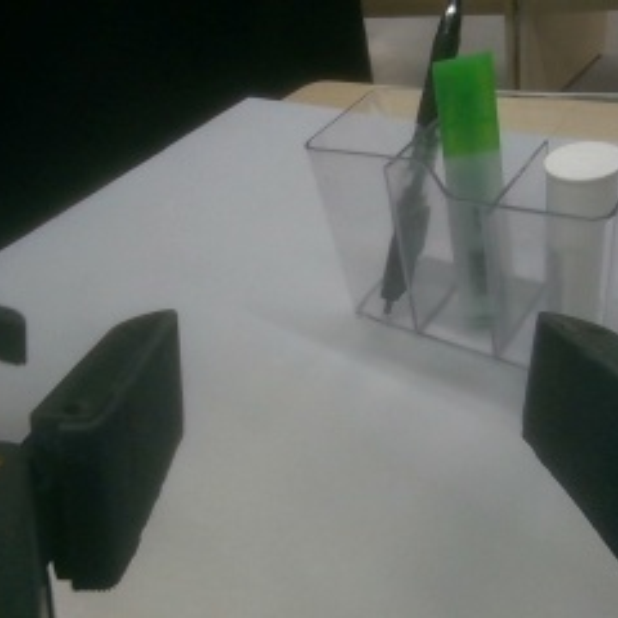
Q1. Compared with the spot now at the image centre, does the green cap seen at (464, 83) slip out of the picture later or earlier when the camera turns right?
A1. later

Q2. Where, left or right, would the green cap seen at (464, 83) be in a top-bottom flipped copy of the picture?
A2. right

